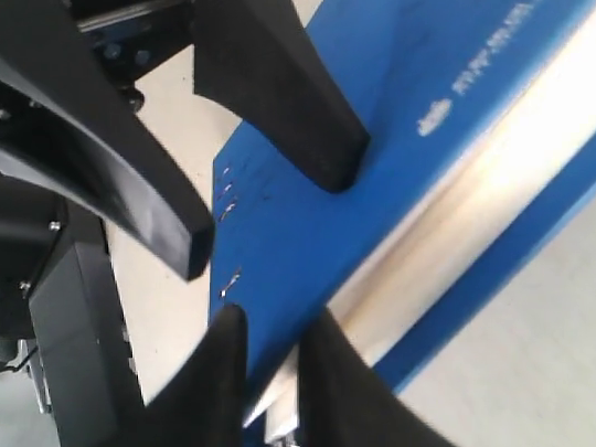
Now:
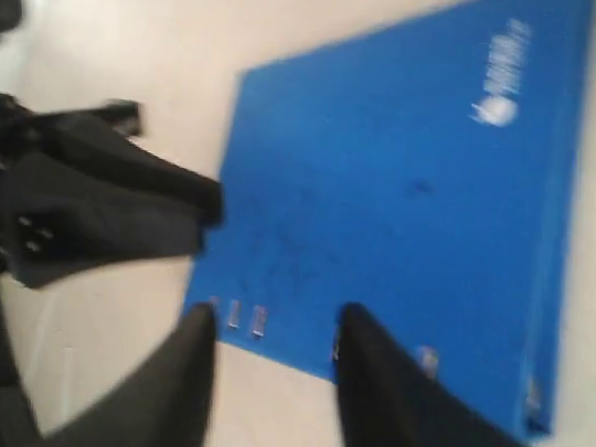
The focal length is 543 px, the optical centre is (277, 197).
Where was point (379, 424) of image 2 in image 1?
on the gripper
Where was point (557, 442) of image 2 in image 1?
out of view
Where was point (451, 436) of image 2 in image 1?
on the gripper
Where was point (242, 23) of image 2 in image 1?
out of view
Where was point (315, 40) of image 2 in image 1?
out of view
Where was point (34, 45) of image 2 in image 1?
out of view
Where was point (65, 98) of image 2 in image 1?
out of view
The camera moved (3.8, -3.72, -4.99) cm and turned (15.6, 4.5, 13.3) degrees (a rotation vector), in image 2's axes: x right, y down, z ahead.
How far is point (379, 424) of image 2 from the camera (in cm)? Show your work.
Same point in image 1: it moves with the camera, so can't triangulate
Depth by eye ~ 7.3 cm
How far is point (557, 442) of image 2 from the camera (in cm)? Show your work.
Same point in image 1: out of view, so can't triangulate
Depth by eye ~ 16.0 cm
